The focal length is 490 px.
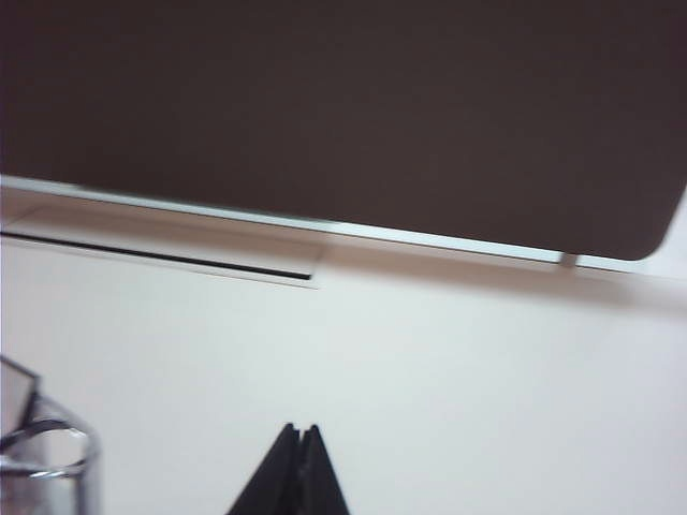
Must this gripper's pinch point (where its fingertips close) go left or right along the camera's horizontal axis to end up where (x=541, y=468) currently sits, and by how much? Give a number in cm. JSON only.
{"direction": "right", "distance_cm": 13.9}

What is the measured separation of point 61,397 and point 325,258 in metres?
0.316

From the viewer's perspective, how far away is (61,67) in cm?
58.1

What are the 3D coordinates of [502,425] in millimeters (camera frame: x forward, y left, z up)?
(366, -115, -127)

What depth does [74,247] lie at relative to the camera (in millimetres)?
548

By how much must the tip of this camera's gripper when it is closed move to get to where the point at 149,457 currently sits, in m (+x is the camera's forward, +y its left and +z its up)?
(0.212, 0.116, -0.089)

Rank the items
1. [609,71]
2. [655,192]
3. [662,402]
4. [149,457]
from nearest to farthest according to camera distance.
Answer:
[149,457]
[662,402]
[609,71]
[655,192]

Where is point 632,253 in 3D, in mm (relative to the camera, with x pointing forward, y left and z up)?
(617, -356, 3)

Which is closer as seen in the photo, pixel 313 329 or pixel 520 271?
pixel 313 329

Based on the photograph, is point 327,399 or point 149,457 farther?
point 327,399

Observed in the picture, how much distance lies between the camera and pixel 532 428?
1.201ft

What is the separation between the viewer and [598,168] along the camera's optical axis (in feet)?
1.864

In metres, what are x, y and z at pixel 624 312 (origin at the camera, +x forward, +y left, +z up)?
(0.547, -0.306, -0.063)

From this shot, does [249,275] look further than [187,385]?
Yes

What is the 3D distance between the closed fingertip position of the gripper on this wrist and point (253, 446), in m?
0.250

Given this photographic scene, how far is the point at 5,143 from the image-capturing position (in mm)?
641

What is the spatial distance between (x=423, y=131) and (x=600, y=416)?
346 millimetres

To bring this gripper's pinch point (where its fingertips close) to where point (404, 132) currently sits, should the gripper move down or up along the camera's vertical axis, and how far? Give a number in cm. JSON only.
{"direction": "up", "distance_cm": 18.2}

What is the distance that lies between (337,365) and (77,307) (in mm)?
243

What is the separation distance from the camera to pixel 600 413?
0.389m

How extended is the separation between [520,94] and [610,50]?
0.311ft

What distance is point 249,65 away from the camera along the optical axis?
0.555 meters

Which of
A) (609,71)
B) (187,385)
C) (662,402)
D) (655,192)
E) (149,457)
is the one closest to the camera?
(149,457)

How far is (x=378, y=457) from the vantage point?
32.6cm

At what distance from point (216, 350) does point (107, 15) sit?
1.328 feet

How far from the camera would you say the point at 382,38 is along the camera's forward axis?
0.525 metres

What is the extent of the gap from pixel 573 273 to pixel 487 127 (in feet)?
0.736
